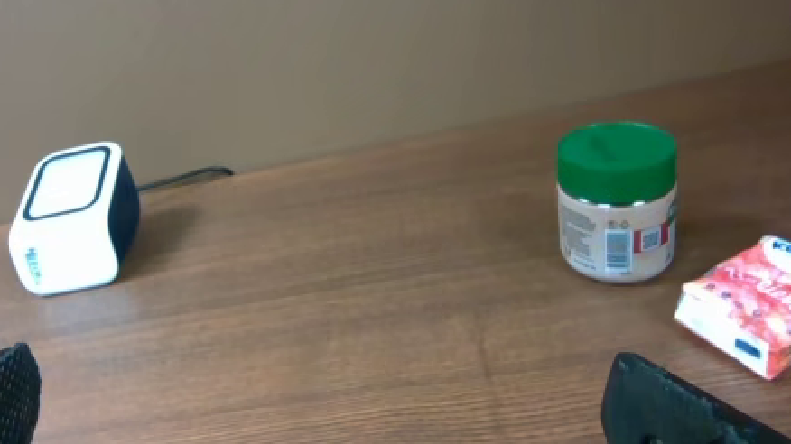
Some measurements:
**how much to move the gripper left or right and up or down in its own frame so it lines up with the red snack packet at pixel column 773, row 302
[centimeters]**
The gripper should go 22.5 cm right and 11.2 cm down.

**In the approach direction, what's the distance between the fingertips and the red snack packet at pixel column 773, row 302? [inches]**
It's 6.5 in.

